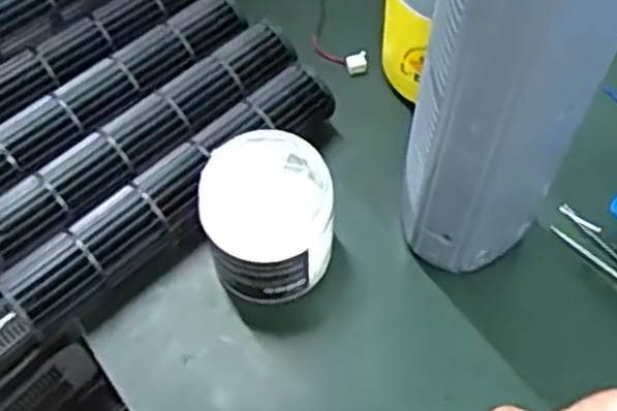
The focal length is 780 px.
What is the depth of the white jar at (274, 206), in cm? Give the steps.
Opposite edges: (266, 129), (266, 304)
Actual span ≈ 10.3 cm
Span in the image = 304 - 129 = 175 px
Distance from the camera = focal length * actual span / span in the image = 780 * 10.3 / 175 = 45.9 cm
